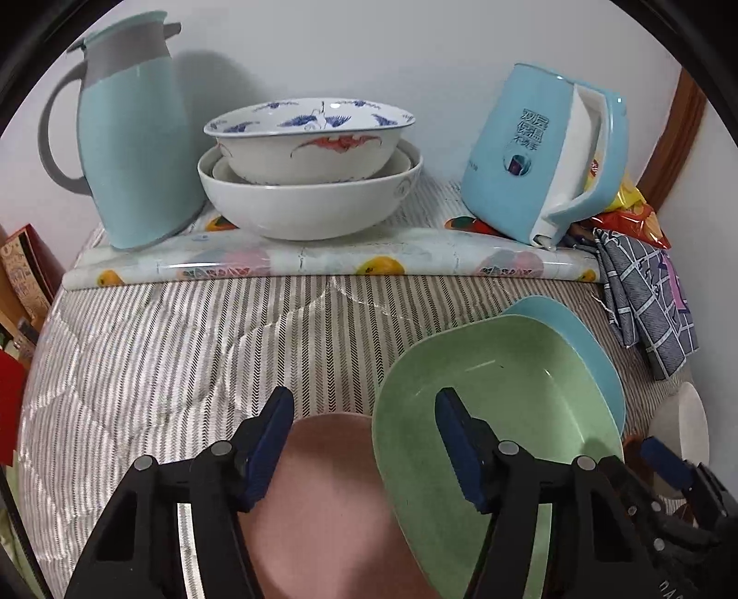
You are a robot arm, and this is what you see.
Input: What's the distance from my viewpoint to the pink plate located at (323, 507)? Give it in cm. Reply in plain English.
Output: The camera sees the pink plate located at (323, 507) at a depth of 12 centimetres.
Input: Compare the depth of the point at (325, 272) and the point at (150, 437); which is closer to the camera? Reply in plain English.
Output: Looking at the point at (325, 272) and the point at (150, 437), what sits nearer the lens is the point at (150, 437).
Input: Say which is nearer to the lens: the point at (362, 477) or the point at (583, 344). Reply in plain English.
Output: Between the point at (362, 477) and the point at (583, 344), the one more in the foreground is the point at (362, 477).
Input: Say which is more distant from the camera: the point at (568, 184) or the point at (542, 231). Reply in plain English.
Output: Of the two, the point at (568, 184) and the point at (542, 231), the farther is the point at (542, 231).
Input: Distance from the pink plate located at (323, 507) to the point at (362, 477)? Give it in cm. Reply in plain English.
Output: The distance of the point at (362, 477) from the pink plate located at (323, 507) is about 3 centimetres.
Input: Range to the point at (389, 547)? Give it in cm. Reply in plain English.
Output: The camera sees the point at (389, 547) at a depth of 11 centimetres.
